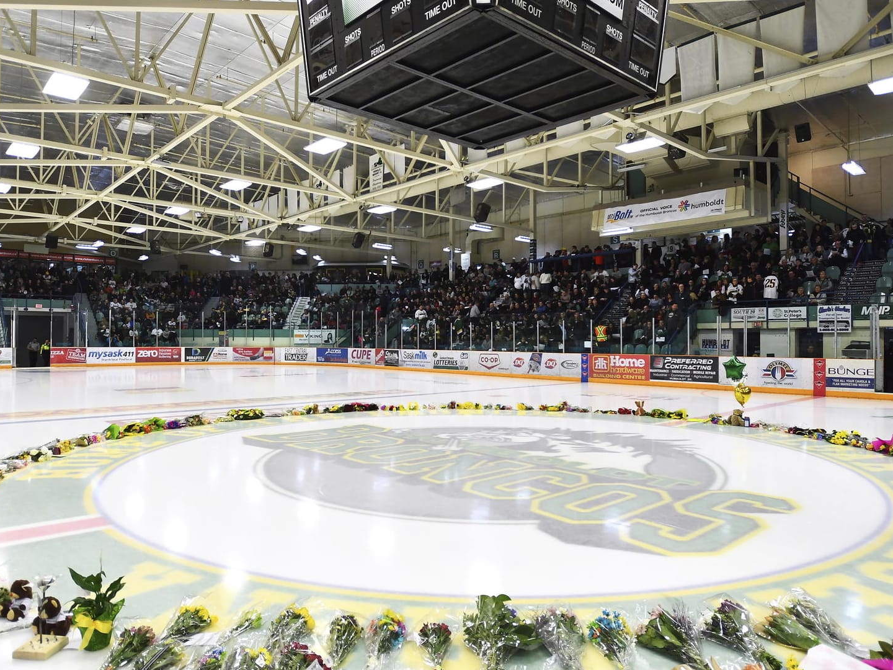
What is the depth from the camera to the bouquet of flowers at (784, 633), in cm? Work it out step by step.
Opposite edges: (765, 617), (808, 649)
Physical size across the line of sight: about 25.4 cm
Size in pixels = sqrt((808 - 765)^2 + (649 - 617)^2) = 54 px
Focal length: about 630 px
Depth = focal length * physical size / size in pixels = 630 * 25.4 / 54 = 296.3 cm
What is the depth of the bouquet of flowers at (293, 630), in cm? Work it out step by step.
Opposite edges: (266, 645), (312, 618)
Physical size across the line of sight: about 25.5 cm
Size in pixels = sqrt((312 - 266)^2 + (645 - 618)^2) = 53 px
Depth = focal length * physical size / size in pixels = 630 * 25.5 / 53 = 303.1 cm
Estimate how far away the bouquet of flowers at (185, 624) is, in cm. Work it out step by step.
Opposite edges: (165, 629), (214, 618)
Physical size across the line of sight: about 24.5 cm
Size in pixels = sqrt((214 - 165)^2 + (629 - 618)^2) = 50 px
Depth = focal length * physical size / size in pixels = 630 * 24.5 / 50 = 308.7 cm
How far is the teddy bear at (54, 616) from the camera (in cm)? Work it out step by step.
Opposite edges: (51, 595), (51, 635)
Physical size across the line of sight: about 18.6 cm
Size in pixels = 635 - 595 = 40 px
Depth = focal length * physical size / size in pixels = 630 * 18.6 / 40 = 292.9 cm
